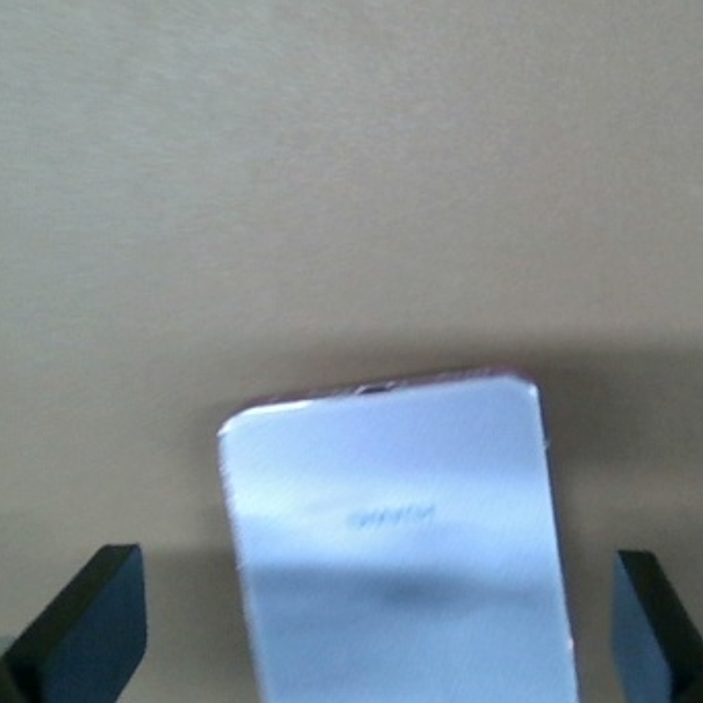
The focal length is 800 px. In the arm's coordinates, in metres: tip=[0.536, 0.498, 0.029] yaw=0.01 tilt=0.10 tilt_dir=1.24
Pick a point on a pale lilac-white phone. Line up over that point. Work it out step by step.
Pale lilac-white phone: pixel (398, 561)
Where the gripper would land: (387, 544)
Gap right in the image ≈ 0.003 m
Gap up in the image ≈ -0.005 m
Image right, in the arm's axes = (cos(yaw), sin(yaw)) = (cos(0.01), sin(0.01)) = (1.000, 0.010)
Image up, in the arm's axes = (-sin(yaw), cos(yaw)) = (-0.010, 1.000)
Move = gap right × image right + gap up × image up = 0.003 × (1.000, 0.010) + (-0.005) × (-0.010, 1.000) = (0.003, -0.005) m
New position = tip + move = (0.536, 0.498) + (0.003, -0.005) = (0.539, 0.493) m
Distance to move = √(0.003² + (-0.005)²) = 0.006 m
Lined up before the move (within 0.02 m)? 0.006 < 0.02, so yes
